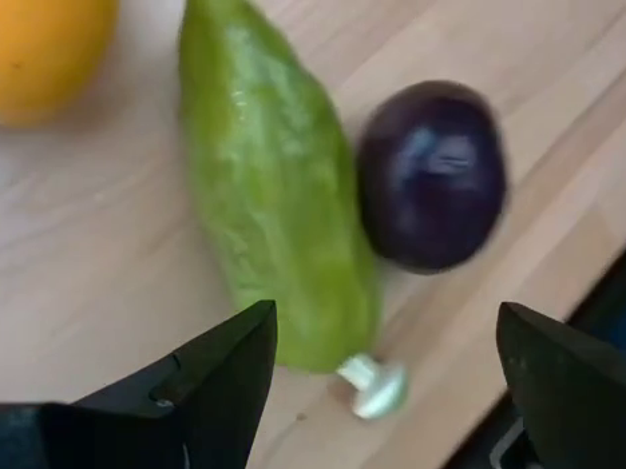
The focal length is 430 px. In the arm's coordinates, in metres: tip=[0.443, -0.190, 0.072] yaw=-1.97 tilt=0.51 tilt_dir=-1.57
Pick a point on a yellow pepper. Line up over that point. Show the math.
Yellow pepper: at (11, 54)
Where the gripper would land: (319, 290)
Gap right in the picture ≈ -0.072 m
Gap up in the picture ≈ 0.060 m
Picture right, in the arm's axes = (cos(yaw), sin(yaw)) = (cos(-1.97), sin(-1.97)) = (-0.389, -0.921)
Picture up, in the arm's axes = (-sin(yaw), cos(yaw)) = (0.921, -0.389)
Move = gap right × picture right + gap up × picture up = -0.072 × (-0.389, -0.921) + 0.060 × (0.921, -0.389) = (0.083, 0.043) m
Target = tip + move = (0.443, -0.190) + (0.083, 0.043) = (0.526, -0.147) m
Length of the move = √(0.083² + 0.043²) = 0.093 m
Lined up to begin with (within 0.02 m)? 0.093 ≥ 0.02, so no
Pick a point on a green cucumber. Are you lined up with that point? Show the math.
Green cucumber: at (270, 201)
Where the gripper would land: (319, 290)
Gap right in the picture ≈ -0.016 m
Gap up in the picture ≈ 0.029 m
Picture right, in the arm's axes = (cos(yaw), sin(yaw)) = (cos(-1.97), sin(-1.97)) = (-0.389, -0.921)
Picture up, in the arm's axes = (-sin(yaw), cos(yaw)) = (0.921, -0.389)
Move = gap right × picture right + gap up × picture up = -0.016 × (-0.389, -0.921) + 0.029 × (0.921, -0.389) = (0.033, 0.003) m
Target = tip + move = (0.443, -0.190) + (0.033, 0.003) = (0.476, -0.187) m
Length of the move = √(0.033² + 0.003²) = 0.033 m
Lined up (within 0.02 m)? 0.033 ≥ 0.02, so no
